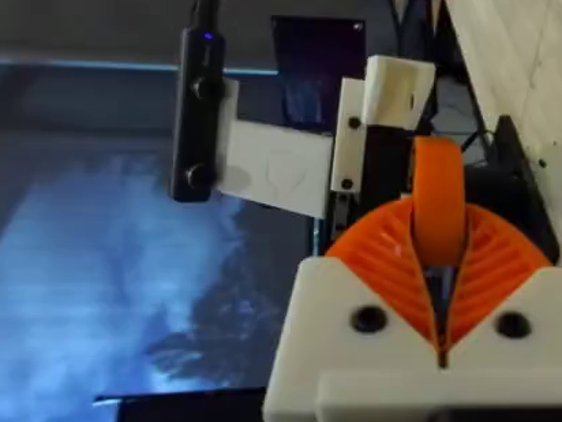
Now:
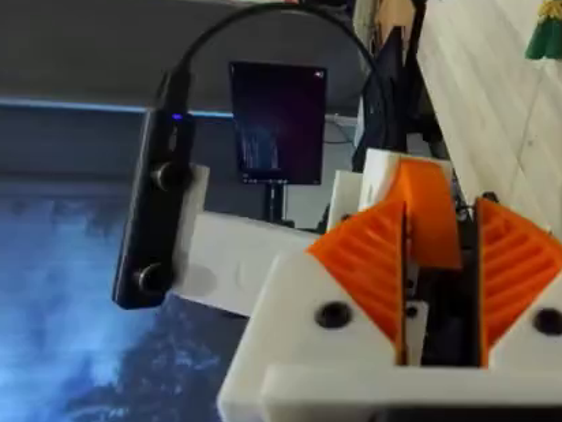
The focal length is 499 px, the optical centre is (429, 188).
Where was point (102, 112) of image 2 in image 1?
[159, 75]
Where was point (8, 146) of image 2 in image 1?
[79, 110]
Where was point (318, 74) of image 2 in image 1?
[357, 26]
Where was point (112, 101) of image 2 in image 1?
[167, 64]
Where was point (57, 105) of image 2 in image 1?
[119, 70]
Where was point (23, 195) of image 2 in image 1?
[96, 155]
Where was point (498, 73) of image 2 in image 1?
out of view
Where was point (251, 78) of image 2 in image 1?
[293, 32]
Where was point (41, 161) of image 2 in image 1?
[109, 123]
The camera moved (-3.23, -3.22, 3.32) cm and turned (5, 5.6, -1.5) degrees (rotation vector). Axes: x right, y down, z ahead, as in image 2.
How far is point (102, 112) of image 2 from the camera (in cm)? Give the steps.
Match in image 1: (159, 75)
Lens distortion: small
Without the rotation = (159, 75) rotated by (-5, -5.6, 1.5) degrees = (100, 107)
Disparity in y = 107 − 112 = -5 px, too small to triangulate
Depth by eye ≈ 263.1 cm
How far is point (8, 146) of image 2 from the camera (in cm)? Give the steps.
Match in image 1: (79, 110)
Lens distortion: small
Without the rotation = (79, 110) rotated by (-5, -5.6, 1.5) degrees = (7, 139)
Disparity in y = 139 − 146 = -7 px, too small to triangulate
Depth by eye ≈ 237.4 cm
